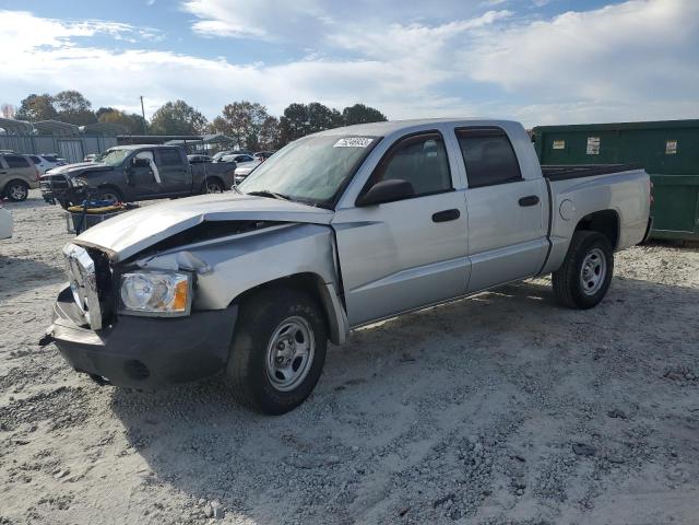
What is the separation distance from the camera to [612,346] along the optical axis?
4.70m

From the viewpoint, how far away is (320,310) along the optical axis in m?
3.75

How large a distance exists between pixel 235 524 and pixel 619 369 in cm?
311

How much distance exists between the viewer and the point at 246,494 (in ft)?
9.35

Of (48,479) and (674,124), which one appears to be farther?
(674,124)

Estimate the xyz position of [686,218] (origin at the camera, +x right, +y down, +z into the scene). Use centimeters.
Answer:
(499, -65, 816)

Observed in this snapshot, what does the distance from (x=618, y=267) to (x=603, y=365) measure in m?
3.68

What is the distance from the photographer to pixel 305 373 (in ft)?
12.1

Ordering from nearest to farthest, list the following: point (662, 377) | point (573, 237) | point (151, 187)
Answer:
point (662, 377) < point (573, 237) < point (151, 187)

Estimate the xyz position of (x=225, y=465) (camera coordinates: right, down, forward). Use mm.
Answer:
(-698, 1141, 3105)

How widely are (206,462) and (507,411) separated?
192 cm

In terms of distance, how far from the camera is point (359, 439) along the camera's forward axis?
11.0 feet

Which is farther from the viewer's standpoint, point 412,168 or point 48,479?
point 412,168

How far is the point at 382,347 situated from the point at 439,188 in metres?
1.46

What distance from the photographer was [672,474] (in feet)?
9.63

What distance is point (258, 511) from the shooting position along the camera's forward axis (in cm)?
273

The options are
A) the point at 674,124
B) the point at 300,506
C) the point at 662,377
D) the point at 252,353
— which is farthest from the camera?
the point at 674,124

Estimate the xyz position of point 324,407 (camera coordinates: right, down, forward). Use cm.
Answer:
(-17, 98, 374)

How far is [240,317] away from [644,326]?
153 inches

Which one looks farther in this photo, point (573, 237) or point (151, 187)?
point (151, 187)

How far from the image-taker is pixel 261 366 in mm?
3377

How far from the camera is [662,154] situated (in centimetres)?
833

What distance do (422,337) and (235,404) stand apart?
6.31 ft
